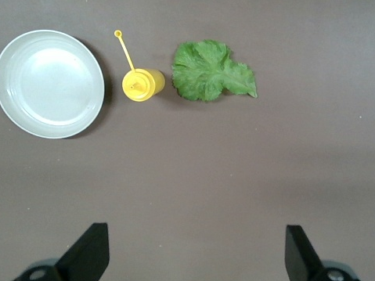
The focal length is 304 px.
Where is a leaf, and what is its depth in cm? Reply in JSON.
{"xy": [209, 71], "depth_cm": 56.9}
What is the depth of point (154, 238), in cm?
63.0
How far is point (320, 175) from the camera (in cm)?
61.8
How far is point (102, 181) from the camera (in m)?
0.608
